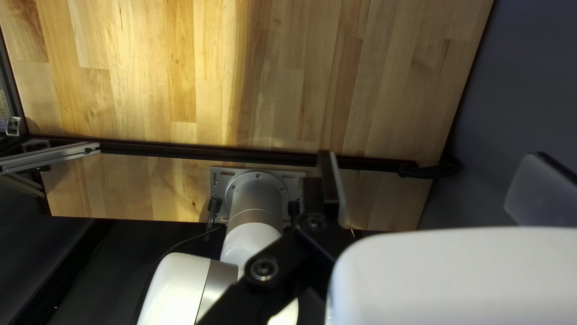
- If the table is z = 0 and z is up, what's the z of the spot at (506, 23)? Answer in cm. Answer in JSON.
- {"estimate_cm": 3.5}
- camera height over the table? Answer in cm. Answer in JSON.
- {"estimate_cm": 56.2}
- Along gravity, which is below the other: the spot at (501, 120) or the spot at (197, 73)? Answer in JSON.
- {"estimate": "spot at (197, 73)"}
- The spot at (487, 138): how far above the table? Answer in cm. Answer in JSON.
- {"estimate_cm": 9.0}
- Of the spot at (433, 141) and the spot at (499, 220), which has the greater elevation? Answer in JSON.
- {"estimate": "spot at (499, 220)"}
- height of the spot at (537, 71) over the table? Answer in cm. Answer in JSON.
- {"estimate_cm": 13.1}
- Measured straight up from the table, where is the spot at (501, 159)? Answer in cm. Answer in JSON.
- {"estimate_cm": 13.2}
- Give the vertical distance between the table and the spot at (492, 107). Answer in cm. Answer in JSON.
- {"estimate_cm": 7.3}
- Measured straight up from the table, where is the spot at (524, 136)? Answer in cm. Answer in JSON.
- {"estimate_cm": 15.4}
